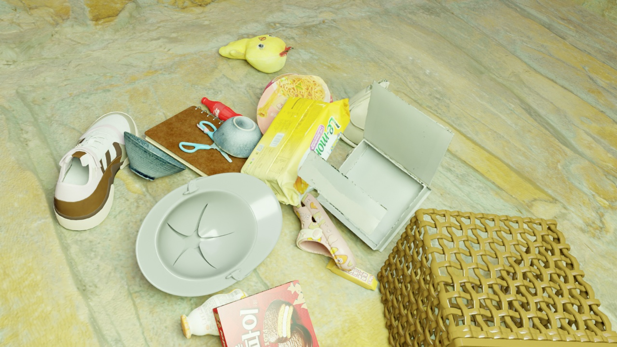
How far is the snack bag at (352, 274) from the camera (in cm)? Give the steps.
Edge pixels: (328, 262), (377, 286)
True size ≈ 10.1 cm
Apparent size = √((377 - 328)² + (286 - 262)²) = 55 px
Focal length ≈ 440 px
Distance from the camera = focal length · true size / apparent size = 440 · 10.1 / 55 = 80.8 cm
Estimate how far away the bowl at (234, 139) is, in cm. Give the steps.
Edge pixels: (215, 130), (250, 154)
True size ≈ 9.1 cm
Apparent size = √((250 - 215)² + (154 - 130)²) = 42 px
Distance from the camera = focal length · true size / apparent size = 440 · 9.1 / 42 = 95.3 cm
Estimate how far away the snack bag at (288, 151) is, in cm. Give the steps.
Edge pixels: (345, 99), (282, 203)
True size ≈ 24.6 cm
Apparent size = √((345 - 282)² + (203 - 99)²) = 122 px
Distance from the camera = focal length · true size / apparent size = 440 · 24.6 / 122 = 88.7 cm
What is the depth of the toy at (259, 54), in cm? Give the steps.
Edge pixels: (223, 46), (281, 69)
True size ≈ 17.0 cm
Apparent size = √((281 - 223)² + (69 - 46)²) = 62 px
Distance from the camera = focal length · true size / apparent size = 440 · 17.0 / 62 = 120.6 cm
